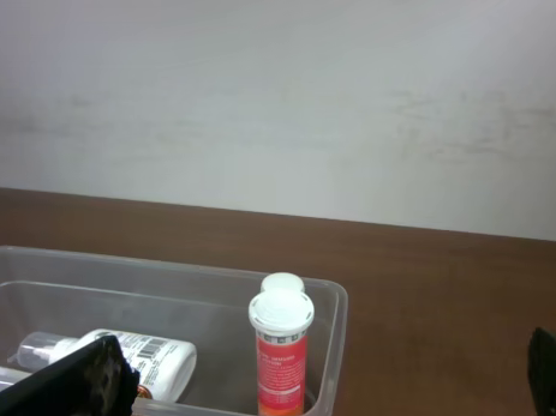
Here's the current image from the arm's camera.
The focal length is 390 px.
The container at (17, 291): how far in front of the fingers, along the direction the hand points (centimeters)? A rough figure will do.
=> ~22 cm
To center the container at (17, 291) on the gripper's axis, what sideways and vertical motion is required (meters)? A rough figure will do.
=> 0.27 m left, 0.14 m down
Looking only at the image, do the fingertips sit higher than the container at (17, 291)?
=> no
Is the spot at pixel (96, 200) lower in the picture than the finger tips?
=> no
